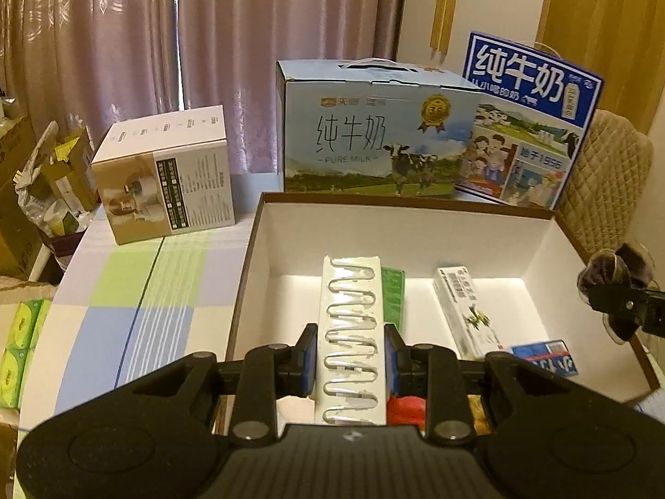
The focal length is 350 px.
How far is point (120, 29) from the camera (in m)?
0.892
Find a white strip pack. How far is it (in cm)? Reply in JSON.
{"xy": [350, 372], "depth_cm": 13.0}
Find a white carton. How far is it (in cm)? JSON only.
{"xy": [475, 338], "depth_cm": 33.1}
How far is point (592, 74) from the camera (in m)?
0.383
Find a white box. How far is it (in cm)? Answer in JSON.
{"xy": [160, 170], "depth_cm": 36.7}
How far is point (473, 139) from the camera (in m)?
0.532
